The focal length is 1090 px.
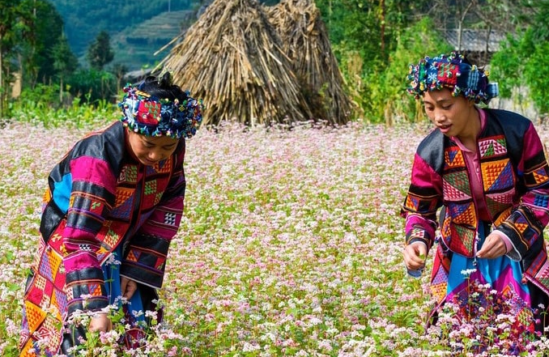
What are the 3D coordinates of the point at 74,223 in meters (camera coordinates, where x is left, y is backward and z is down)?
(0.86, -4.71, 0.20)

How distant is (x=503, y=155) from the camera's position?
16.2 feet

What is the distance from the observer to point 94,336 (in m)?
4.46

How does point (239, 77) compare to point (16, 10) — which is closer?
point (239, 77)

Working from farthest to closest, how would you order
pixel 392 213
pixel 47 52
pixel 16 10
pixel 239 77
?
pixel 47 52 → pixel 16 10 → pixel 239 77 → pixel 392 213

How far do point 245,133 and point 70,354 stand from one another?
32.5 feet

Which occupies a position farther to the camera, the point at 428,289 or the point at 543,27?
the point at 543,27

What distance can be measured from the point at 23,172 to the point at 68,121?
571 centimetres

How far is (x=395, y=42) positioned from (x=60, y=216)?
2021 centimetres

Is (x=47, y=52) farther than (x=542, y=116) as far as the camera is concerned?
Yes

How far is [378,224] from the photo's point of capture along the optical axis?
28.4ft

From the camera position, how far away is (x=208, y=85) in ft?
53.2

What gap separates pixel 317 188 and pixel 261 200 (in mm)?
509

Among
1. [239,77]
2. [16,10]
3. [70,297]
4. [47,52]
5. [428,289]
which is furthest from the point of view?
[47,52]

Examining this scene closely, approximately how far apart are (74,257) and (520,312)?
1.99 metres

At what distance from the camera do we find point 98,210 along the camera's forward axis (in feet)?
15.5

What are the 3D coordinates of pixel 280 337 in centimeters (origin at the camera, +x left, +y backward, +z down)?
(-3, -532, 78)

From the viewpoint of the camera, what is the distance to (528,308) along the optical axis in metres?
4.95

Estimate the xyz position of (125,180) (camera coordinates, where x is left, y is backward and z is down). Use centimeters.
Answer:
(66, -484, 1)

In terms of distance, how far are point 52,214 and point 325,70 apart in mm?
13232

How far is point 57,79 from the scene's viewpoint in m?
62.4

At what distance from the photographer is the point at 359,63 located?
24.3 m

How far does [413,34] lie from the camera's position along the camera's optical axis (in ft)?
72.8
